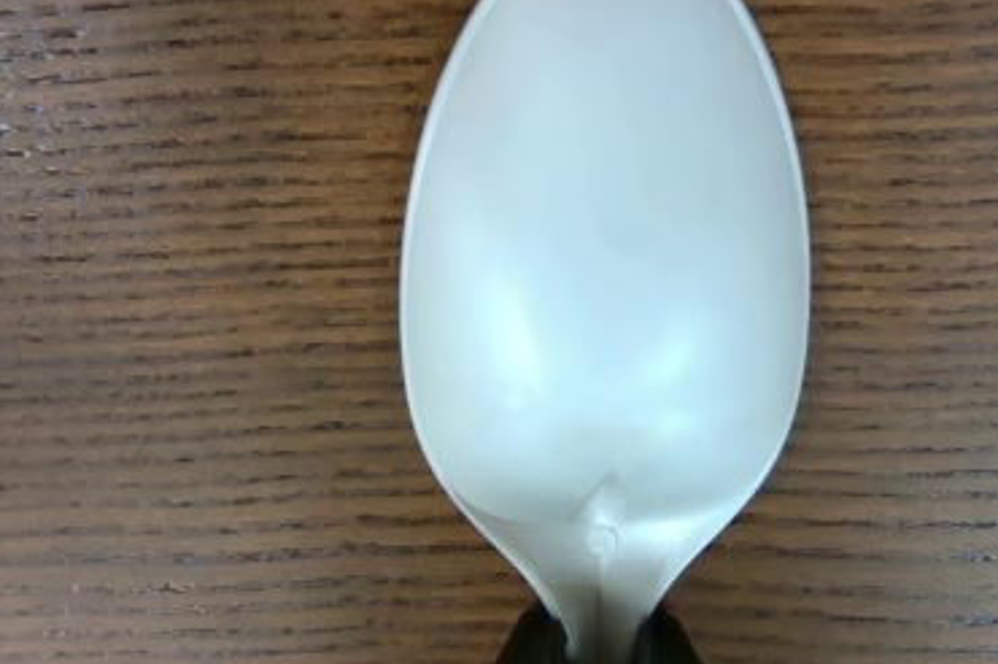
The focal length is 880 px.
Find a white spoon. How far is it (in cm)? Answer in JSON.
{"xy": [608, 209], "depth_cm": 7.6}
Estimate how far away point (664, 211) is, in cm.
7.6
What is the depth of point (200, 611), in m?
0.09
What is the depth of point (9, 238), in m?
0.08
